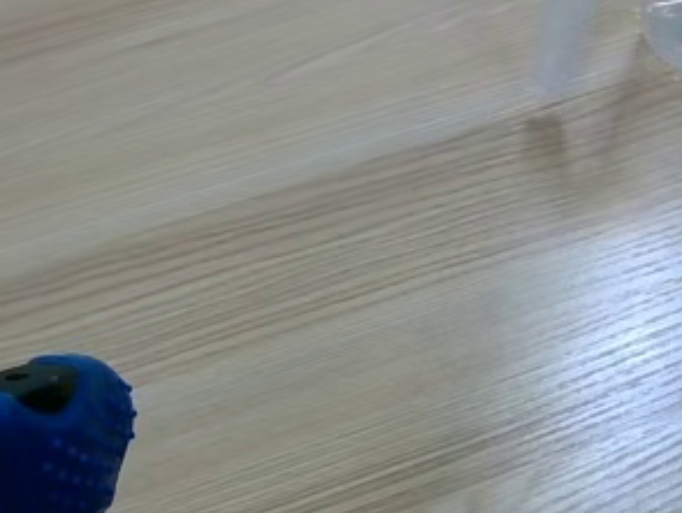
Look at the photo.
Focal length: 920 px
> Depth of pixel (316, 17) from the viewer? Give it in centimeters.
48.3 centimeters.
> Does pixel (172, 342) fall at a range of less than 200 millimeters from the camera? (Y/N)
N.
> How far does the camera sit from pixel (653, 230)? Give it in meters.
0.348 meters.
